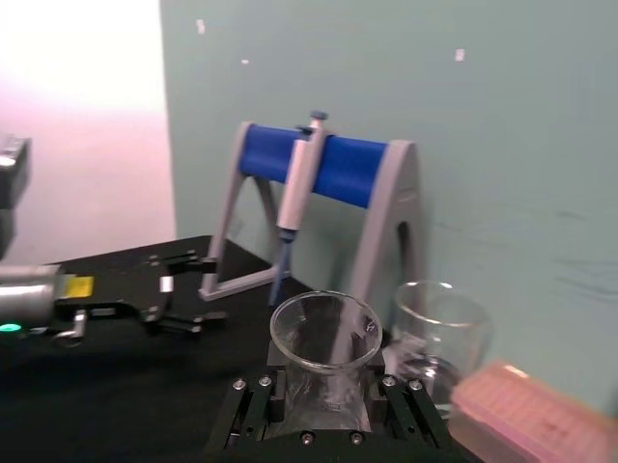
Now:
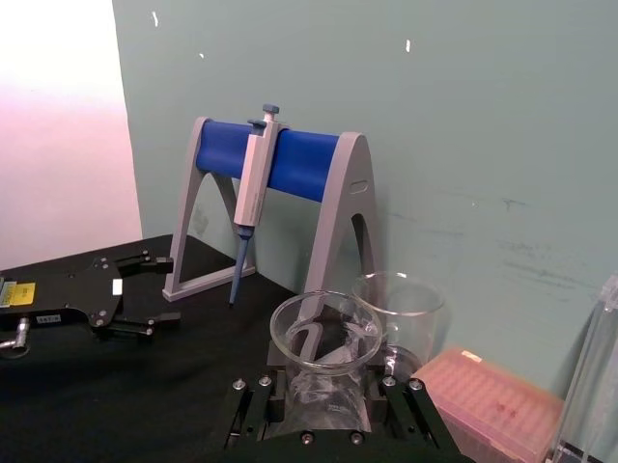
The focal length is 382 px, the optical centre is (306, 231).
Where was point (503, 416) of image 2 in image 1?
[553, 435]
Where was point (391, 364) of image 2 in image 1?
[431, 374]
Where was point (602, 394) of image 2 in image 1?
out of view
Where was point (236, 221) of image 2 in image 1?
[279, 224]
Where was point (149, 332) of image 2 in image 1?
[196, 329]
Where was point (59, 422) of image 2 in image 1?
[107, 411]
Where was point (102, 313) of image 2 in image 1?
[154, 308]
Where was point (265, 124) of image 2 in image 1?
[312, 130]
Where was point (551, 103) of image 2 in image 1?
[615, 114]
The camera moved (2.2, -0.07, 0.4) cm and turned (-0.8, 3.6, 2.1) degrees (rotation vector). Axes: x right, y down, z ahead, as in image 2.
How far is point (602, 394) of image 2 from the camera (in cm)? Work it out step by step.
In image 1: out of view, so can't triangulate
Depth by eye ≈ 32.8 cm
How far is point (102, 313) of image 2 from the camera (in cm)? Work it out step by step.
In image 1: (154, 308)
Lens distortion: small
Corrected for the turn = (154, 308) rotated by (0.8, -3.6, -2.1) degrees = (129, 311)
Shift in x = 129 − 102 = 27 px
Pixels from centre = 129 − 306 = -177 px
Depth = (focal length × move right − pixels from centre × move ahead) / shift = (382 × 2.2 − (-177) × 0.4) / 27 = (840.4 − (-70.8)) / 27 = 911.2 / 27 = 33.7 cm
